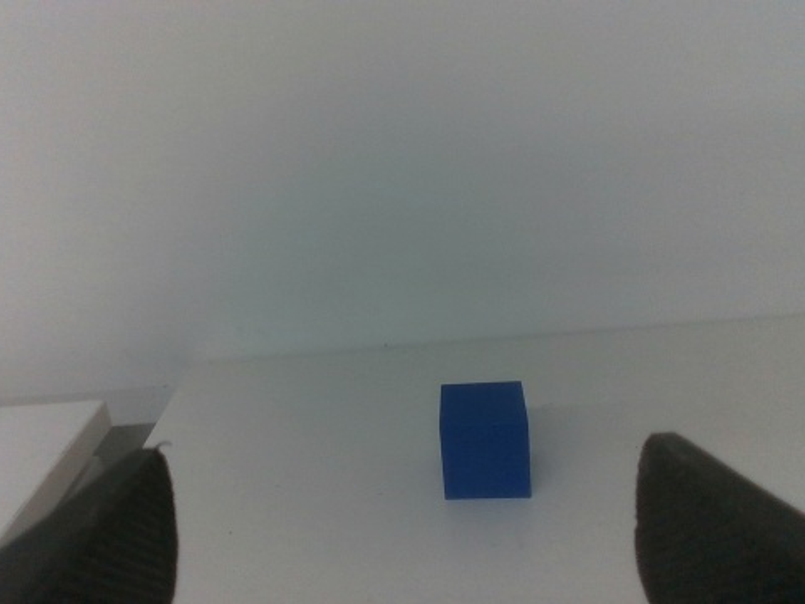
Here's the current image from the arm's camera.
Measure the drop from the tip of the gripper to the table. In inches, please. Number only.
8.2
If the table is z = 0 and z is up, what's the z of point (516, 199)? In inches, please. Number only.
4.8
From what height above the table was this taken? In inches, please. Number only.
11.1
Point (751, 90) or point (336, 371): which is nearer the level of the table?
point (336, 371)
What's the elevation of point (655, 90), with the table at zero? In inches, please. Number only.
7.6
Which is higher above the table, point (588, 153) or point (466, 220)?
point (588, 153)
